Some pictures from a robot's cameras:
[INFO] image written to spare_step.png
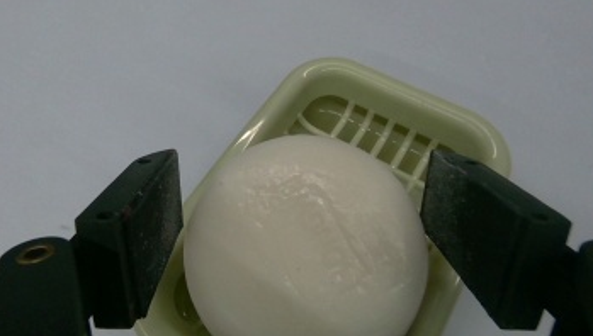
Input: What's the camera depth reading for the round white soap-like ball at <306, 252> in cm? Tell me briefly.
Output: Maybe 9.2 centimeters.
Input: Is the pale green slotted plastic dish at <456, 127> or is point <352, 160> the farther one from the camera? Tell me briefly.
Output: The pale green slotted plastic dish at <456, 127>, by depth.
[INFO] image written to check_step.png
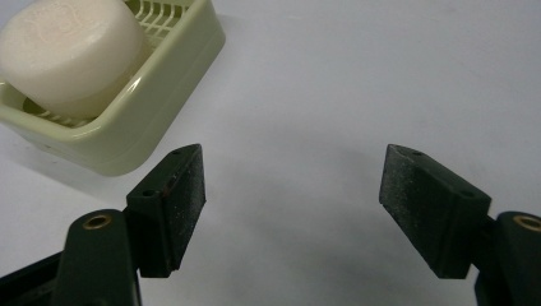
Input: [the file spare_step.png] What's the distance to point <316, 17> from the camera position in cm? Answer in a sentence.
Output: The depth is 20.3 centimeters.
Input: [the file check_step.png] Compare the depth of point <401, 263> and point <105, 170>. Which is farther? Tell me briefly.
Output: Farther: point <105, 170>
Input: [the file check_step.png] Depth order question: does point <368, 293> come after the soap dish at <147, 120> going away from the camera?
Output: no
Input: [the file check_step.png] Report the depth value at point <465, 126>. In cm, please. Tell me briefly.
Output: Around 13.3 centimeters.
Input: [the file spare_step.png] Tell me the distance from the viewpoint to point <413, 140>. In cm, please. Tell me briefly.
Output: Maybe 14.5 centimeters.
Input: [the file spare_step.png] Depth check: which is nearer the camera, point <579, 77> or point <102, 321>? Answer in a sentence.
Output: That would be point <102, 321>.
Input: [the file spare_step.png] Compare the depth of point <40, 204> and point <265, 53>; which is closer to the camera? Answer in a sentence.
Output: That's point <40, 204>.
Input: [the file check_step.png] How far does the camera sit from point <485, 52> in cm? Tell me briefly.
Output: Somewhere near 15.4 centimeters.
